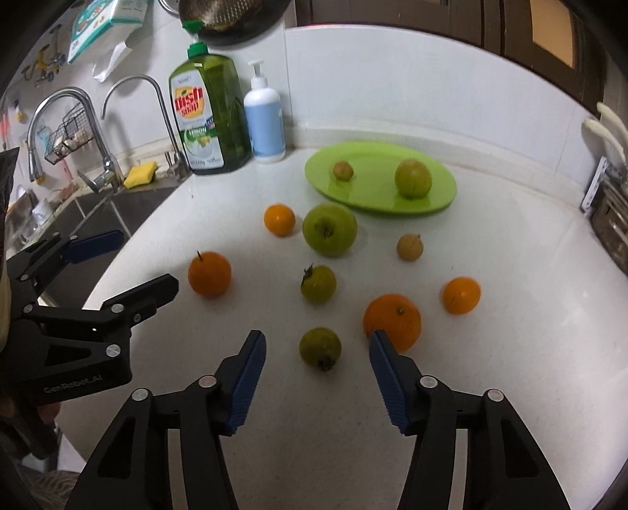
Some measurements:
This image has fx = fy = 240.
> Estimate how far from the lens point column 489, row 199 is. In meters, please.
roughly 0.308 meters
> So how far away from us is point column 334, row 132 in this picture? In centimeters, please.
roughly 39.6 centimeters
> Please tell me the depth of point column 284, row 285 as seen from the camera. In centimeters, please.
roughly 21.5 centimeters
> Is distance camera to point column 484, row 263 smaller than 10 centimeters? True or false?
false
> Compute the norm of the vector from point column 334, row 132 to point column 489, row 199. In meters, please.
roughly 0.298 meters
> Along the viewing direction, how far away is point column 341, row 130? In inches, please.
roughly 15.4 inches
